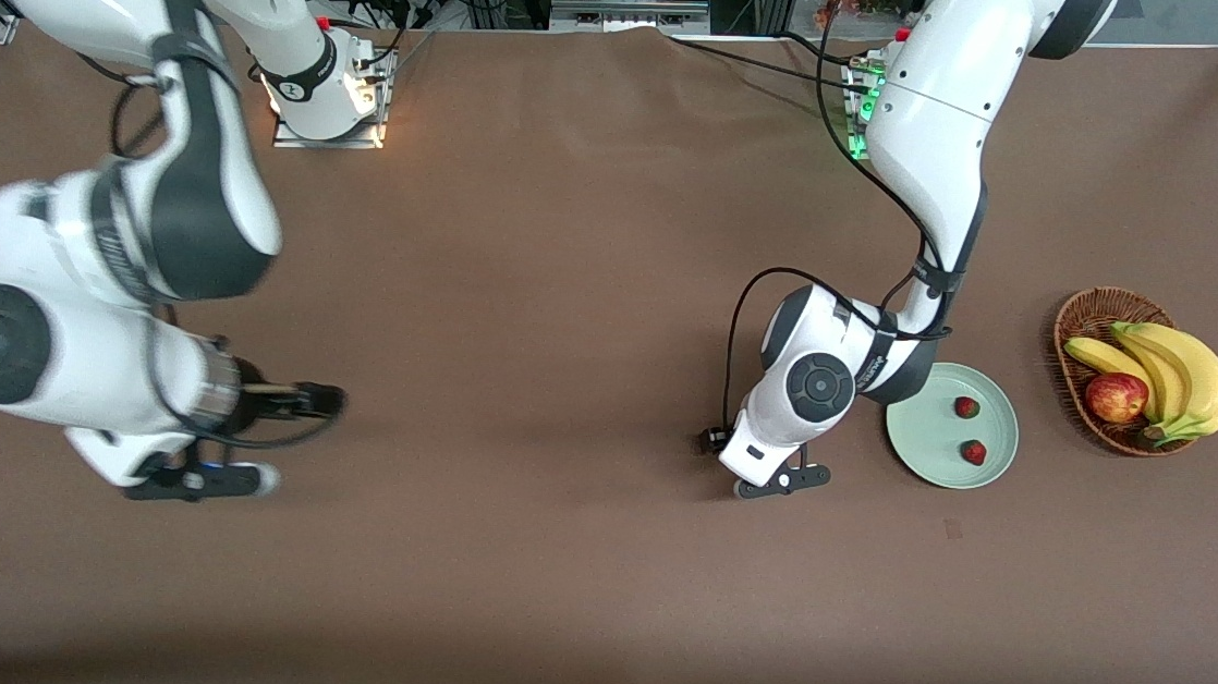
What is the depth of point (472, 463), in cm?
107.5
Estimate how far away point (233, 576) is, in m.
1.020
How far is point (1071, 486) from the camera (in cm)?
106.1
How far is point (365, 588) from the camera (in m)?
1.013
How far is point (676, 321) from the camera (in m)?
1.149
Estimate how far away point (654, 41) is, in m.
1.292
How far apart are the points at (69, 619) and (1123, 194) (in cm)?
178.6
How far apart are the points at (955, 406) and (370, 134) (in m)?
1.089
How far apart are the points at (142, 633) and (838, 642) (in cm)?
97.5
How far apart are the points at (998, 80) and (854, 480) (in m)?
0.597
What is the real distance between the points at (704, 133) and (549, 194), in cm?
29.6
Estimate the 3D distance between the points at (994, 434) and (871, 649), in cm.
38.0
